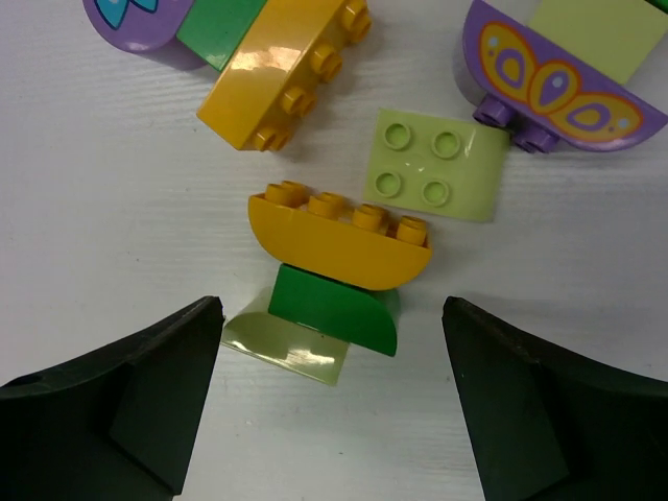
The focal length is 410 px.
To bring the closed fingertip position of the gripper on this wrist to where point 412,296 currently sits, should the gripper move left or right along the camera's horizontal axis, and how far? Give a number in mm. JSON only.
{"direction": "right", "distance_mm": 33}

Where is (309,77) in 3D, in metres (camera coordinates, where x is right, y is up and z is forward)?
(-0.007, 0.057, 0.136)

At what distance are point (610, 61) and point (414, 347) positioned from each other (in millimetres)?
117

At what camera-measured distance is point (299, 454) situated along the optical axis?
194mm

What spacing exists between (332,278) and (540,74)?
0.09m

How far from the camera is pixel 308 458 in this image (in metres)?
0.19

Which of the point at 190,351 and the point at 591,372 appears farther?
the point at 190,351

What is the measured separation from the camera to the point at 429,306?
0.17 m

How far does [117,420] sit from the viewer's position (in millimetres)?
81

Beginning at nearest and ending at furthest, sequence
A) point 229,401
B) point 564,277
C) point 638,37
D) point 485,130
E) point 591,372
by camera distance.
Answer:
point 591,372 < point 638,37 < point 485,130 < point 564,277 < point 229,401

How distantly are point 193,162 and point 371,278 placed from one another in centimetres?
9.1

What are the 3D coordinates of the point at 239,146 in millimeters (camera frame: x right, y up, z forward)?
(-30, 33, 134)

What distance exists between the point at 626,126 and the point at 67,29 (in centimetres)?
20.7

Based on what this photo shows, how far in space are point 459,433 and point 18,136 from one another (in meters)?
0.24

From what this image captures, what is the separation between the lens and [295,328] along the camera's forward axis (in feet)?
0.48

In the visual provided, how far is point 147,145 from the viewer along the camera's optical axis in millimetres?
173

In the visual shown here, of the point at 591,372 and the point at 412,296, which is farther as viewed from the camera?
the point at 412,296

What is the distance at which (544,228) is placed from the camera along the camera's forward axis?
0.15 metres

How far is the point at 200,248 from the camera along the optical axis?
17.9 cm

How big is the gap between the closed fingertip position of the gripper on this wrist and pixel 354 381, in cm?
4.9

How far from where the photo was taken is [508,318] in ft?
0.53

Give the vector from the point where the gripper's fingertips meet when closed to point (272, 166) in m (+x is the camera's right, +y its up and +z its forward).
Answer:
(-0.023, 0.054, 0.016)

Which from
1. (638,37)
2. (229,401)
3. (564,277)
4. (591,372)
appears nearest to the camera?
(591,372)

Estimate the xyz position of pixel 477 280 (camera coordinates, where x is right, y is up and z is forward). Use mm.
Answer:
(57, -12, 160)

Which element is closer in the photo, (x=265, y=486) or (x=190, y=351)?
(x=190, y=351)

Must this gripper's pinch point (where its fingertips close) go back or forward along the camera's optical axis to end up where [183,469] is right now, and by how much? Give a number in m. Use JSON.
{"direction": "back", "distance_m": 0.034}

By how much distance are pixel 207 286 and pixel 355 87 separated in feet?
0.34
